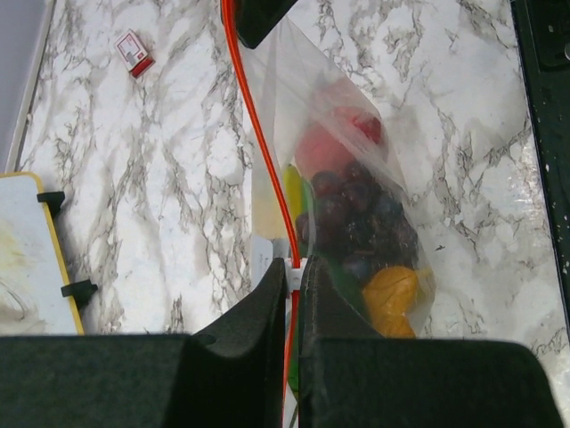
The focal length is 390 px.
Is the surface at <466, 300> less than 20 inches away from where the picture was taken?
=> Yes.
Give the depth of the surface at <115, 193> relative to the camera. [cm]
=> Around 53.1 centimetres.
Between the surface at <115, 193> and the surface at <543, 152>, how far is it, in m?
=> Around 0.501 metres.
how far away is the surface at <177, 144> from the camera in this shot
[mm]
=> Around 510 millimetres.
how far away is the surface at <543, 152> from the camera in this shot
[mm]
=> Around 330 millimetres.
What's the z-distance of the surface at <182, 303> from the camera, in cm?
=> Around 44.1 centimetres.
